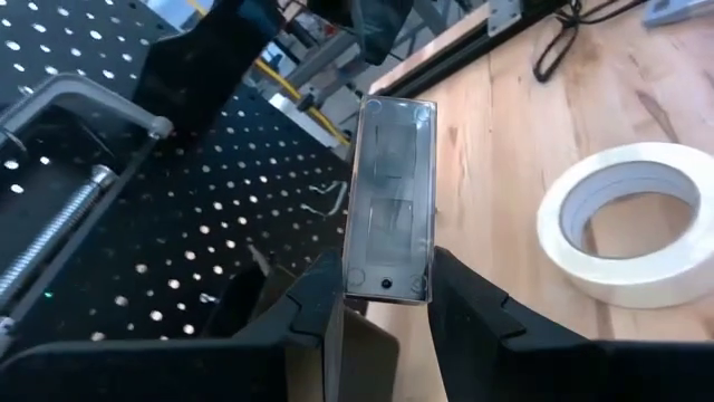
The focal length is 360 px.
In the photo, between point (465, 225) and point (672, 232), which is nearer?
point (672, 232)

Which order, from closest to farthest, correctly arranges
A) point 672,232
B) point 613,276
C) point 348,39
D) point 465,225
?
point 613,276
point 672,232
point 465,225
point 348,39

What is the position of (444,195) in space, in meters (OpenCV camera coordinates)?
(0.104, -0.011, 0.447)

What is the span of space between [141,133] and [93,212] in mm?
67

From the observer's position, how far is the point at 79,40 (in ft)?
0.94

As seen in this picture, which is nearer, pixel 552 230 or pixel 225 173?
pixel 552 230

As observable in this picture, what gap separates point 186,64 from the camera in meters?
0.24

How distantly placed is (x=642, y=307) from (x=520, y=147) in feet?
0.69

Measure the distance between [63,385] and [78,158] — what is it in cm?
26.7

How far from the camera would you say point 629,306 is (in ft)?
0.79

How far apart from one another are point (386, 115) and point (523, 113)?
1.225 feet

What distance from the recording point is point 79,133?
0.806 feet

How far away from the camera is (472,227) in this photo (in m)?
0.39

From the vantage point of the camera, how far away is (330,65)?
2.77 meters

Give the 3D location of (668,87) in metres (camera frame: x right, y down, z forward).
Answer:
(0.272, -0.103, 0.314)

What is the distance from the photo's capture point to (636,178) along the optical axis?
0.882ft

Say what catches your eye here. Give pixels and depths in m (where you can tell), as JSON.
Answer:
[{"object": "peg board", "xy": [167, 201], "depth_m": 0.289}, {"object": "small clear level", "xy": [389, 201]}]

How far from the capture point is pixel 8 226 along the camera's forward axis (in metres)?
0.21
